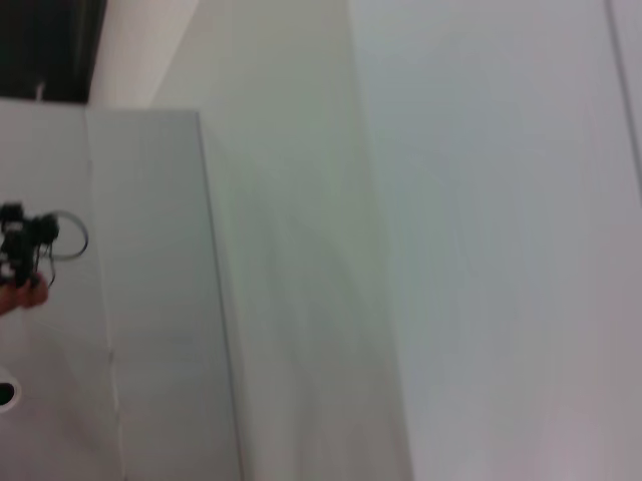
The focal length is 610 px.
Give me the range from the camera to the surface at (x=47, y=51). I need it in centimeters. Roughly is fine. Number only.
482
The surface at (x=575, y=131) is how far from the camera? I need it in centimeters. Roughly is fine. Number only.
55
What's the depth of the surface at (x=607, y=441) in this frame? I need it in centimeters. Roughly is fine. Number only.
55
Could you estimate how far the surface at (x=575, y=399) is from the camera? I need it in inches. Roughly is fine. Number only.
23
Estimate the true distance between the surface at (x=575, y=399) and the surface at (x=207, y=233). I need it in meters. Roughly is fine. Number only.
1.66
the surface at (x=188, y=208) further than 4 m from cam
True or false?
false
